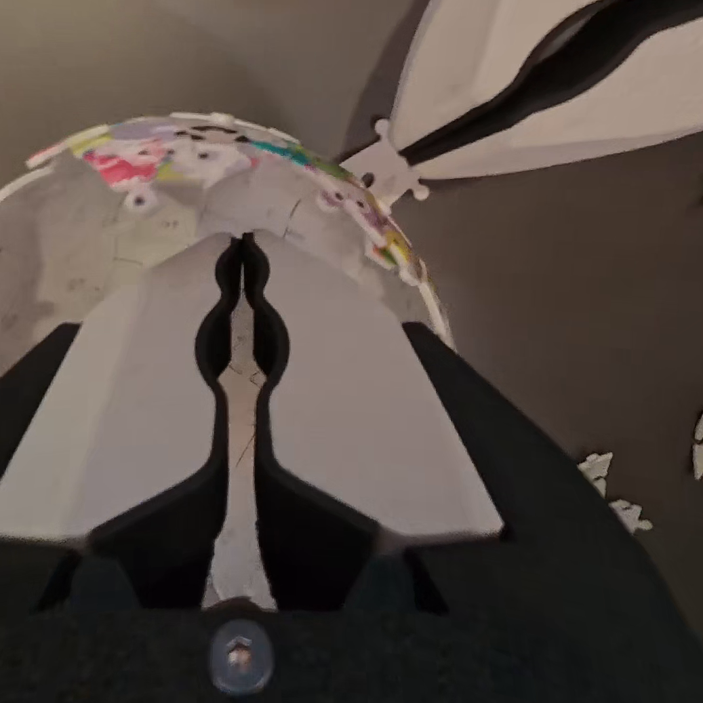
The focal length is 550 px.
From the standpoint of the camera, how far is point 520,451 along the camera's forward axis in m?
0.081

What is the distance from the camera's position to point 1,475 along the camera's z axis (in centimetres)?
6.5

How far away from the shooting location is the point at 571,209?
0.233m

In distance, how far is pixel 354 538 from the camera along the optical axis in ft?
0.228

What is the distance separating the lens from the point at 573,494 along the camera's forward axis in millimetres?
77

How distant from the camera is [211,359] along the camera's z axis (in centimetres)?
9.4

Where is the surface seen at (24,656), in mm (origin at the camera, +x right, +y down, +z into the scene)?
(-30, 27, 48)

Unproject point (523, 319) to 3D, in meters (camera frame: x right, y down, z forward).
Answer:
(0.070, -0.017, 0.252)

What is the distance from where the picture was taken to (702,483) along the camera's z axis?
1.105ft

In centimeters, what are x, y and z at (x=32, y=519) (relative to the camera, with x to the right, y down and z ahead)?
(-3.8, 2.0, 6.2)

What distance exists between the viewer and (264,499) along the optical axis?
0.076 meters

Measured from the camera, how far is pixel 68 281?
15.2 centimetres

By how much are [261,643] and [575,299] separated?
0.231m
